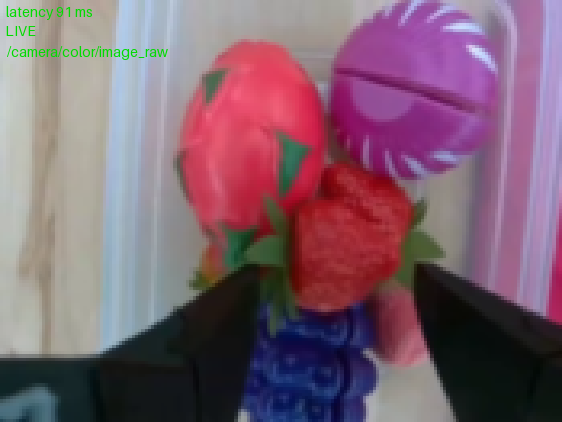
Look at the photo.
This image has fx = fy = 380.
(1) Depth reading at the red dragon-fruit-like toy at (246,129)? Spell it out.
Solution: Eleven centimetres
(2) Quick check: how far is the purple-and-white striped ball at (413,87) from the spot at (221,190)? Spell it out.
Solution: Six centimetres
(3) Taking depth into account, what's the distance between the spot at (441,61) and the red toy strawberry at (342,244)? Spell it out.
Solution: Six centimetres
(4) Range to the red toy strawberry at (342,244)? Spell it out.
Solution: Eleven centimetres
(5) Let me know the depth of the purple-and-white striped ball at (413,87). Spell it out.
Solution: Eleven centimetres
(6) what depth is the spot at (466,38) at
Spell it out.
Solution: Ten centimetres
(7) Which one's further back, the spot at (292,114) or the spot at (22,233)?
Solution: The spot at (22,233)
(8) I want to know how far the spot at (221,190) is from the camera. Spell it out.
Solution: Eleven centimetres
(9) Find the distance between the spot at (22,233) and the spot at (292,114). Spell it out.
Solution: Thirteen centimetres
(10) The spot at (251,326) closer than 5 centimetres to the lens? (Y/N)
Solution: N
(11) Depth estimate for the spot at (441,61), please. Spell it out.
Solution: Ten centimetres
